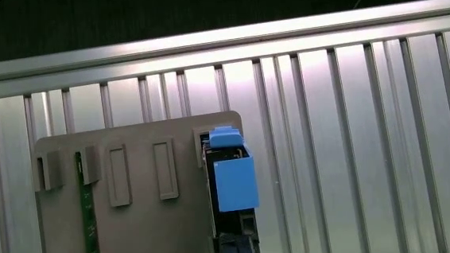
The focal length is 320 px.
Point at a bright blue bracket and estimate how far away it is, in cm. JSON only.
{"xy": [235, 177], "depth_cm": 16.0}
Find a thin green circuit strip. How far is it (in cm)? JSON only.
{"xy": [85, 188], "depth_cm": 29.2}
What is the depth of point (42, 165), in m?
0.291
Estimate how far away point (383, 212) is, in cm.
32.1
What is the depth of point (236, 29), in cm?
32.8
